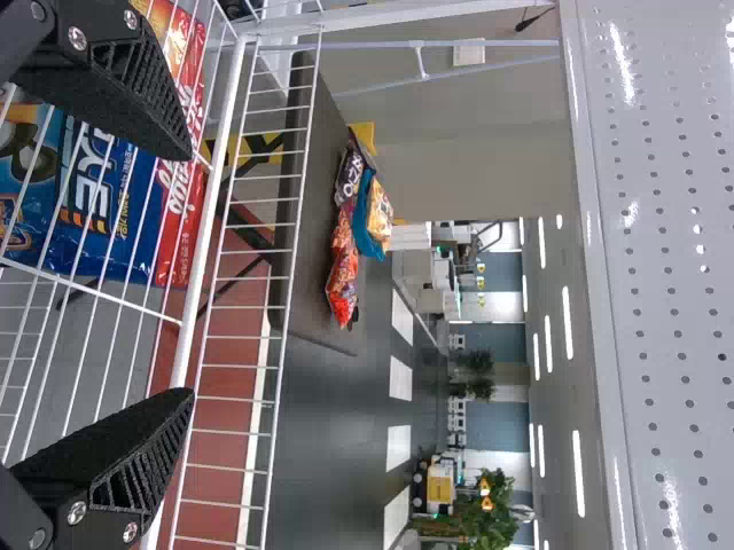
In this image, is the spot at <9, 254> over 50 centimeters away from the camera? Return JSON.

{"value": false}

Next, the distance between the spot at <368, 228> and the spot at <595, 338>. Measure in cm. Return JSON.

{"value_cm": 118.4}

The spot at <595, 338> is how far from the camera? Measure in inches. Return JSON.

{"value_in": 12.8}

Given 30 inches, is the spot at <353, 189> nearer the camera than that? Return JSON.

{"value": false}

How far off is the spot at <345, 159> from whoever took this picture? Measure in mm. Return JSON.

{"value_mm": 1452}

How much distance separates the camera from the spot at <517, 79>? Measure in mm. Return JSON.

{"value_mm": 1610}

